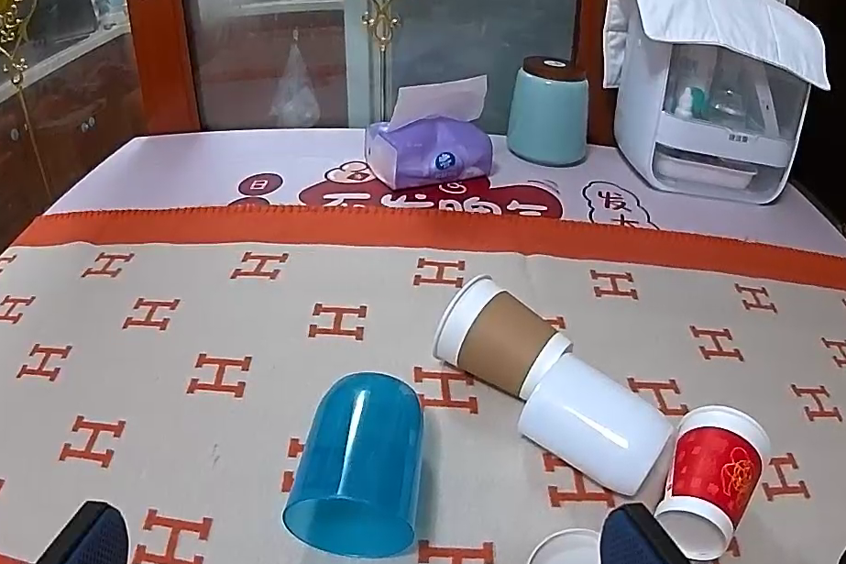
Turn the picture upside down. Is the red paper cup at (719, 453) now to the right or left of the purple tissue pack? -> Left.
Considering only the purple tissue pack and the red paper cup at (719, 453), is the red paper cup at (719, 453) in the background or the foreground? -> The foreground.
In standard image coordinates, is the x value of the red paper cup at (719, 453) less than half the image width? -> No.
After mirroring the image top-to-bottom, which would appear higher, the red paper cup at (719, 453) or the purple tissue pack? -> The red paper cup.
